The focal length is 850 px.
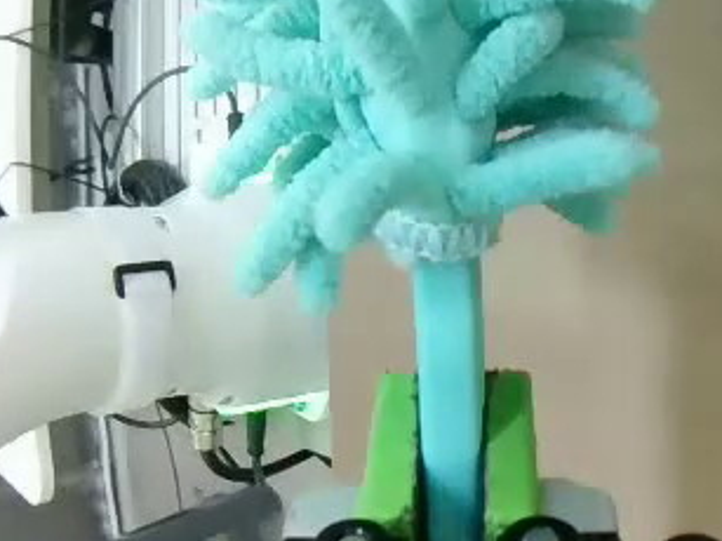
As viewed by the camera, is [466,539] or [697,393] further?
[697,393]

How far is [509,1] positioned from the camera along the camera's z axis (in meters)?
0.104

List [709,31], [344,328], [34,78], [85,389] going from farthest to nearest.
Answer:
[34,78], [85,389], [344,328], [709,31]

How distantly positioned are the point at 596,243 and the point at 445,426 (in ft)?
0.478

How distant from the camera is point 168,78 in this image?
0.701 meters

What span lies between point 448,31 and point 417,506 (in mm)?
68

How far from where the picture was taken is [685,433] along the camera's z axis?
236 mm

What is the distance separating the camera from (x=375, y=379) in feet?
1.106

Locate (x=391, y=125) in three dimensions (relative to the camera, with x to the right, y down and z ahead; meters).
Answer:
(0.004, -0.019, 0.110)

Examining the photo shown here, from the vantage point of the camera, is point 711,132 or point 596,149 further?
point 711,132

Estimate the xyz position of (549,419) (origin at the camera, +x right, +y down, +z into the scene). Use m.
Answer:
(0.062, 0.050, 0.275)

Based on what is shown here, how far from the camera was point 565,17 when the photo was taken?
0.111m

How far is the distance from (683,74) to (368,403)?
0.183m

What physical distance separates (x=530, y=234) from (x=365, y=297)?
86 millimetres

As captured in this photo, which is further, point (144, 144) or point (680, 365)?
point (144, 144)

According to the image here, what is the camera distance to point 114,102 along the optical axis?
78.0cm

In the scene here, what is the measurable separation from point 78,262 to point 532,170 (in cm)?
33.8

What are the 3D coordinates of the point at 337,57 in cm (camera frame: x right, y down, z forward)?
(-0.3, -2.9, 11.3)

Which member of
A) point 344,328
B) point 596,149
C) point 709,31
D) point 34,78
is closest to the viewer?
point 596,149

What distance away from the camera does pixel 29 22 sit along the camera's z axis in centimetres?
73.4

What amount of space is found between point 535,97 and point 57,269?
33.3cm

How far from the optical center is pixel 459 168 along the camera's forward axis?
0.112 metres

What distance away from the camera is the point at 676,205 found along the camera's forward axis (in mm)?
232
